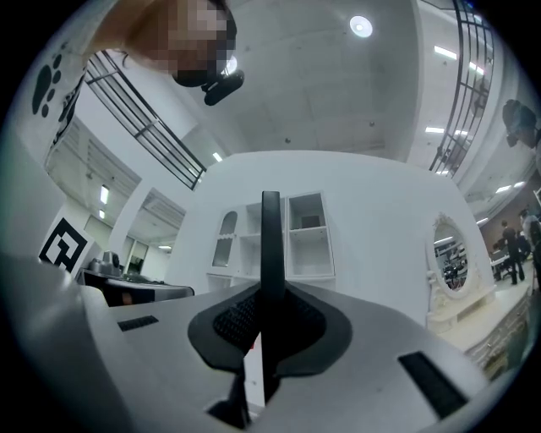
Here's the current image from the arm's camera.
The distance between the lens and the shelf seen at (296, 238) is 1.0 m.
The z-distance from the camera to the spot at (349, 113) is 2.6 m.
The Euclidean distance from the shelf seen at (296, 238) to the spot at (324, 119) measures 3.6 m.
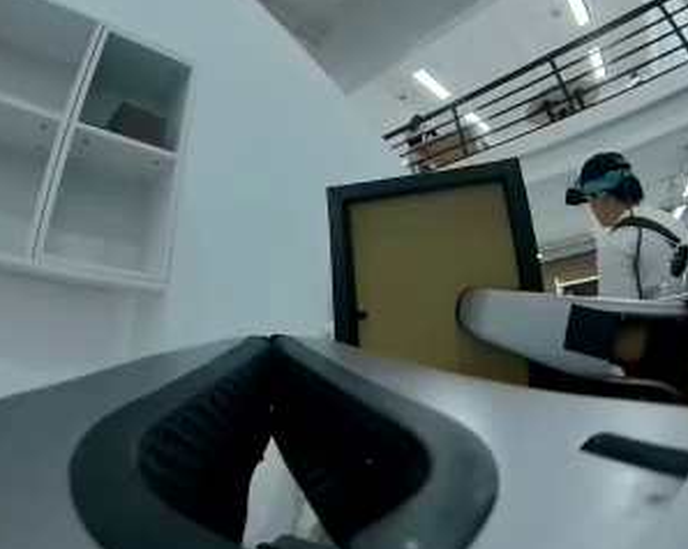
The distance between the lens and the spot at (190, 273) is 1.0 m.
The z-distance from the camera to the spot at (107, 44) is 0.6 m.
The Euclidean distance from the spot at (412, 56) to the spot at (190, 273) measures 4.3 m.
